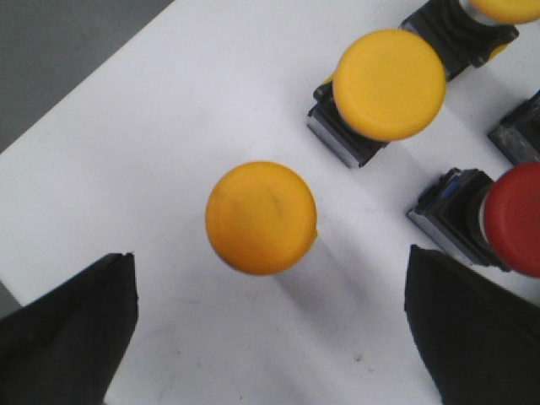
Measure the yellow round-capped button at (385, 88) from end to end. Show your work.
True size ≈ 3.8 cm
Endpoints: (349, 125), (429, 45)
Apparent size = sqrt((429 - 349)^2 + (125 - 45)^2) = 113 px
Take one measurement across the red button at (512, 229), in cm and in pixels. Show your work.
True size ≈ 3.3 cm
Endpoints: (512, 170), (512, 267)
Apparent size = 267 - 170 = 97 px
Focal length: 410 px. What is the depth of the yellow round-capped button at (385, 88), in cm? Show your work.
Distance from the camera = focal length * true size / apparent size = 410 * 3.8 / 113 = 13.8 cm
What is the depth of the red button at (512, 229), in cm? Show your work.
Distance from the camera = focal length * true size / apparent size = 410 * 3.3 / 97 = 13.9 cm
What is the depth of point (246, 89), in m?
0.217
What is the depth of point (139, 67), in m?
0.217
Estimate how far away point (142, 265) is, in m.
0.209
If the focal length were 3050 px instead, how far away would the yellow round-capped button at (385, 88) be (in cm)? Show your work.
Distance from the camera = focal length * true size / apparent size = 3050 * 3.8 / 113 = 102.6 cm
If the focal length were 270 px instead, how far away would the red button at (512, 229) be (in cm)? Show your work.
Distance from the camera = focal length * true size / apparent size = 270 * 3.3 / 97 = 9.2 cm
